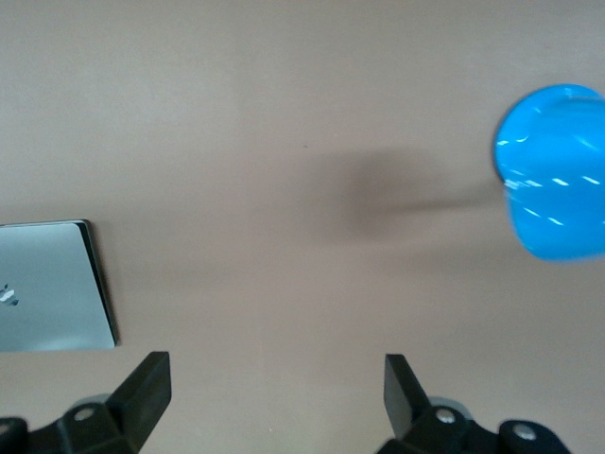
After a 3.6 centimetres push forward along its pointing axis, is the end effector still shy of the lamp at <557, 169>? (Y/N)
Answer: Y
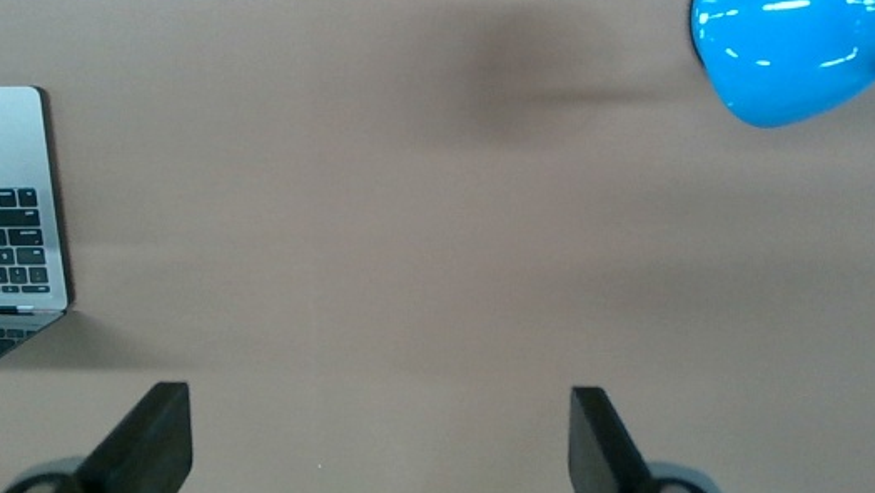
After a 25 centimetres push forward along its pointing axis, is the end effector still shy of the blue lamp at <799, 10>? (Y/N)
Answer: N
